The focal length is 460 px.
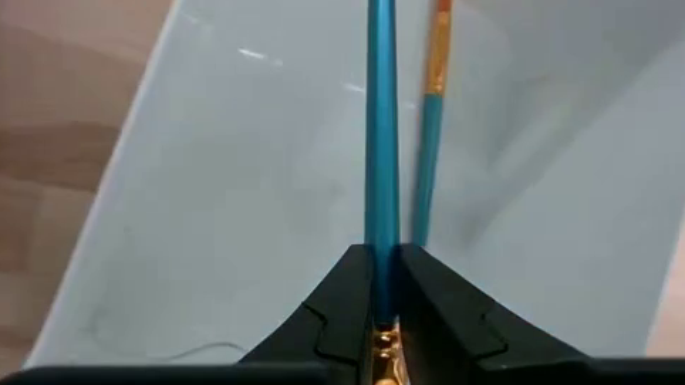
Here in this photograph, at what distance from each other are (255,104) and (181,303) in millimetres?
71

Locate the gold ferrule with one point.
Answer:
(384,364)

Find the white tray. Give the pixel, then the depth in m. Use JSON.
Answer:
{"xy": [252, 152], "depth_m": 0.160}

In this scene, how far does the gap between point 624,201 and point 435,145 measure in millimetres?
68

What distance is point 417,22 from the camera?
0.585 feet

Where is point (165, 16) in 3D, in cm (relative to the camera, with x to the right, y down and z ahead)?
(-5.7, -5.7, 15.1)

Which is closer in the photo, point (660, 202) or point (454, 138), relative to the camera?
point (660, 202)

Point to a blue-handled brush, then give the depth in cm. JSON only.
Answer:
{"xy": [381, 95], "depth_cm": 11.3}

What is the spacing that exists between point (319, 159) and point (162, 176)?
53 mm

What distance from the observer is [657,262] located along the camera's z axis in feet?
0.419

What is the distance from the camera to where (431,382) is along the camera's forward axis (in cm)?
7.7

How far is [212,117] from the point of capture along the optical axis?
0.508ft

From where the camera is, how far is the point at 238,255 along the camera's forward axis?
0.159 meters

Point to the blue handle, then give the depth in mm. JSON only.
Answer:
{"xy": [381, 152], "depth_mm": 110}

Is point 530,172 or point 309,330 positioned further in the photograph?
point 530,172

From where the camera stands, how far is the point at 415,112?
179 millimetres

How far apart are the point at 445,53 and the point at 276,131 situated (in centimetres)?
7.3

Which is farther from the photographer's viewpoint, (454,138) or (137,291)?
(454,138)

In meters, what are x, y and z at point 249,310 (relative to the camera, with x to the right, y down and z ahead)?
(-0.032, 0.041, 0.161)

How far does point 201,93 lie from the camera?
0.503 feet

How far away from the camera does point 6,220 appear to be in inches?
5.45
